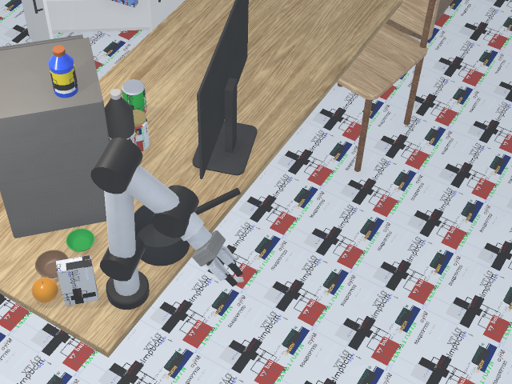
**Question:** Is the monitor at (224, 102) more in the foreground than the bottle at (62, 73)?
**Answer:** No.

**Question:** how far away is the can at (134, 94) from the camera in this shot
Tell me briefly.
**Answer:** It's about 2.93 metres away.

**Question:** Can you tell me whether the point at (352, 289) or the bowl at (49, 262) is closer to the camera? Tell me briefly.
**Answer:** That would be the bowl at (49, 262).

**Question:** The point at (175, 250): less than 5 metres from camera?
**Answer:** Yes.

